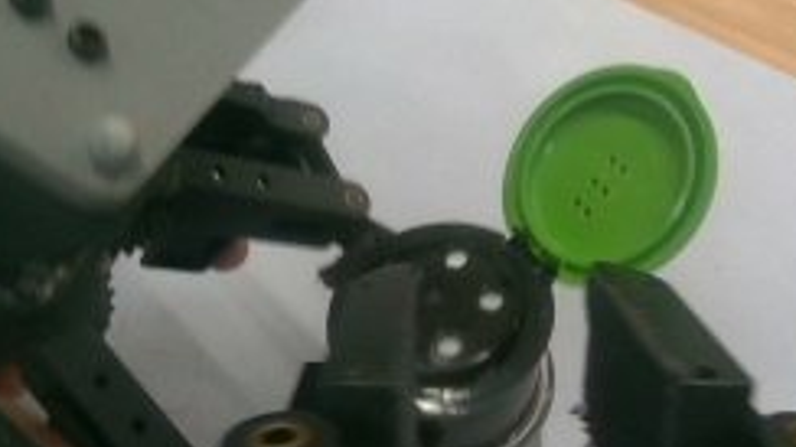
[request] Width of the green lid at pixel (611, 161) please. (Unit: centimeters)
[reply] 3.8
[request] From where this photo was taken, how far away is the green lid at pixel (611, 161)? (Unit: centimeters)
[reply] 12.9
